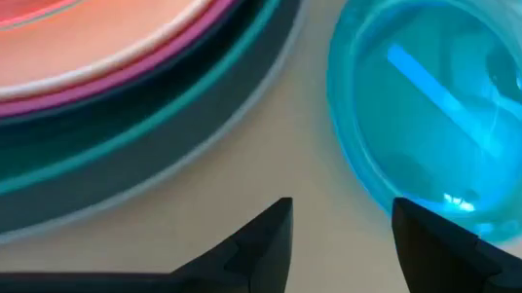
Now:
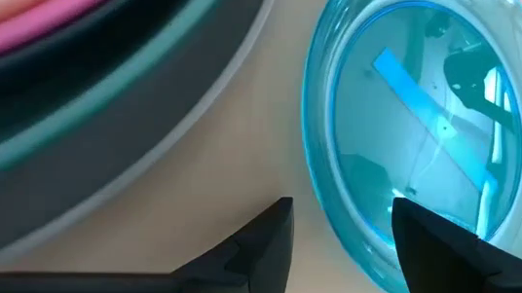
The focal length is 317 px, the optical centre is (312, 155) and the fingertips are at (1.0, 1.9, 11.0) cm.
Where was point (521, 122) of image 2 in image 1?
out of view
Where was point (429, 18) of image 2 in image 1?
[429, 15]
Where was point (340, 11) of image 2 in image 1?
[349, 25]
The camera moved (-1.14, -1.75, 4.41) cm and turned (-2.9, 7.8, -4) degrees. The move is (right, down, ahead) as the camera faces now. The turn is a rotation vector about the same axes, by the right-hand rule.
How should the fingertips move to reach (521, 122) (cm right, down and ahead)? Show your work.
Same point in image 1: out of view, so can't triangulate
Depth ≈ 17.2 cm
Right of the camera ≈ 11.5 cm
Down from the camera ≈ -1.8 cm
From the fingertips = (right, down, depth) - fingertips = (11.5, -1.8, 17.2) - (1.0, 1.9, 11.0) = (10.5, -3.7, 6.2) cm
Would the fingertips close on that exact spot? no
